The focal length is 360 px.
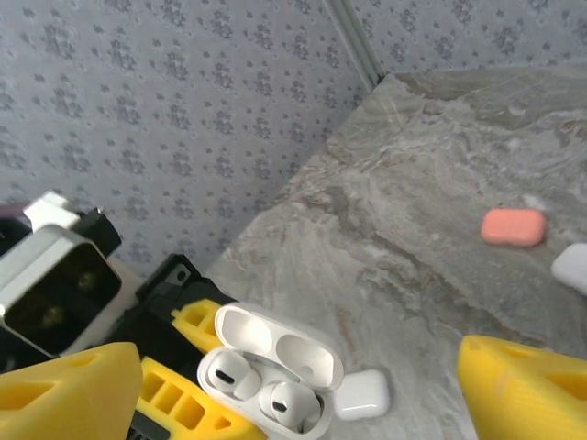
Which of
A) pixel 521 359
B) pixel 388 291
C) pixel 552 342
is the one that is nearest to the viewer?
pixel 521 359

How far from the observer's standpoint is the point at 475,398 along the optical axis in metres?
0.087

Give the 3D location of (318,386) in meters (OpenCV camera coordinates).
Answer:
(0.009, 0.064, 0.137)

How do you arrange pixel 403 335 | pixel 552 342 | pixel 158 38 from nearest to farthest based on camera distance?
1. pixel 552 342
2. pixel 403 335
3. pixel 158 38

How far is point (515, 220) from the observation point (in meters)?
0.384

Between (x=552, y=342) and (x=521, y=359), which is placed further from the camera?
(x=552, y=342)

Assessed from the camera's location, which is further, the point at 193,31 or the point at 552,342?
the point at 193,31

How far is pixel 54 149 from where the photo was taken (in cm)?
56.6

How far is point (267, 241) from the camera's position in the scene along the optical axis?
2.129 feet

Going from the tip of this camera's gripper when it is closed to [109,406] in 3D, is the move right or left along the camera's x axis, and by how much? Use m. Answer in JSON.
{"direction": "left", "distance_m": 0.043}

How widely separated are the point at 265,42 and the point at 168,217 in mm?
395

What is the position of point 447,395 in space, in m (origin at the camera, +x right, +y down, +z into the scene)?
(0.143, 0.164, 0.332)

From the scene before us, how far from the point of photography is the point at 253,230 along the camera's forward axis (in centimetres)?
69.7

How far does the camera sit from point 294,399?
132 mm

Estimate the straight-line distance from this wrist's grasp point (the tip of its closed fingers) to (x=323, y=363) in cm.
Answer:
4.8

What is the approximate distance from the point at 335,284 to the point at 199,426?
14.34 inches

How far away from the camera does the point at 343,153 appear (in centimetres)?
69.5

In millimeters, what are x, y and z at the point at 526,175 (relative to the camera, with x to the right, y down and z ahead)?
(284, -55, 437)

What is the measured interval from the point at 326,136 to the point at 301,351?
752 mm

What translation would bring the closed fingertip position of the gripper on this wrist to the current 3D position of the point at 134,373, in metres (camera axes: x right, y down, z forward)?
(-0.043, 0.004, -0.001)

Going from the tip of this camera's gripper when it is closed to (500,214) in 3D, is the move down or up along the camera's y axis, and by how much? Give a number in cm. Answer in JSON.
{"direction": "up", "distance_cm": 4.3}

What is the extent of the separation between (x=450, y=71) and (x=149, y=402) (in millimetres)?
724

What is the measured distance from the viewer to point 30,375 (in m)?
0.073

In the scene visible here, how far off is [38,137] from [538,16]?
0.774 meters

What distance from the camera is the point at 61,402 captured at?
0.065m

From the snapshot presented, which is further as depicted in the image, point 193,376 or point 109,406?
point 193,376

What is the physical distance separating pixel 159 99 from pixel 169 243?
27.2 cm
